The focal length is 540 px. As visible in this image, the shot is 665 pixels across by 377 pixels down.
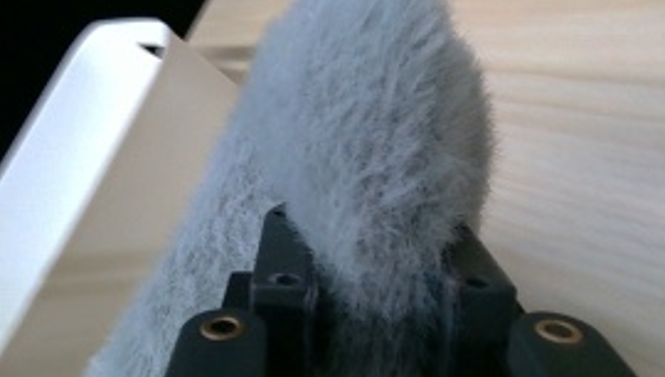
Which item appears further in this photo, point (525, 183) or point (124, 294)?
point (124, 294)

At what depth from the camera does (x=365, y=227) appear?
3.41 inches

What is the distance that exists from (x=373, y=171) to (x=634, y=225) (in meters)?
0.137

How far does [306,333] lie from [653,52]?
196mm

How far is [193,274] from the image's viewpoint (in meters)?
0.136

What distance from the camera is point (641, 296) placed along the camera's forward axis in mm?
175

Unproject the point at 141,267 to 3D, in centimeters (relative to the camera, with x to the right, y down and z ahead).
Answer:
(-10.9, 4.5, 29.9)

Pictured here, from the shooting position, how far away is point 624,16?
225mm

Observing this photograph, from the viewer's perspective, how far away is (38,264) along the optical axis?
436mm

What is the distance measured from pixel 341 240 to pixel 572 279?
13.4 centimetres

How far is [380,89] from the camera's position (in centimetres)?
9.0

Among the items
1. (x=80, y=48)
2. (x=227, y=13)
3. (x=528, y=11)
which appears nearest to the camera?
(x=528, y=11)

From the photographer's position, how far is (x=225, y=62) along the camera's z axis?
1.515 ft

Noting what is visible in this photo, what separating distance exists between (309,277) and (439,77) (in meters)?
0.040

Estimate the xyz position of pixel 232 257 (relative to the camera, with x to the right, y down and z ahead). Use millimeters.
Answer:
(-24, 17, 127)

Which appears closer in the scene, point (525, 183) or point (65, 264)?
point (525, 183)

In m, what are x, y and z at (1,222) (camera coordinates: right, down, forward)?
(-0.268, 0.028, 0.417)

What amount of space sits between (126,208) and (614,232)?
9.00 inches

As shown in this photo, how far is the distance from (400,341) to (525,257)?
0.133 metres

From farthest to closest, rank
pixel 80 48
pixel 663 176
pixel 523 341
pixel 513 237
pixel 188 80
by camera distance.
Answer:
pixel 80 48 > pixel 188 80 > pixel 513 237 > pixel 663 176 > pixel 523 341

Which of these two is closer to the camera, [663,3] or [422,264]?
[422,264]

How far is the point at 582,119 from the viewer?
0.710 ft

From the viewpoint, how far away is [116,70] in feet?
1.442
